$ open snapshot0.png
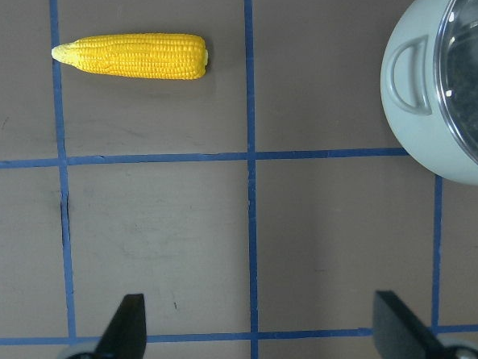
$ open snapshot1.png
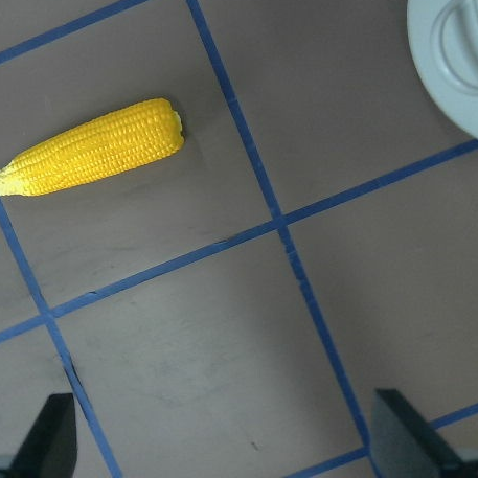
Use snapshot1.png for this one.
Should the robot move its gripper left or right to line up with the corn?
left
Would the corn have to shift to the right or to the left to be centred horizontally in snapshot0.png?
right
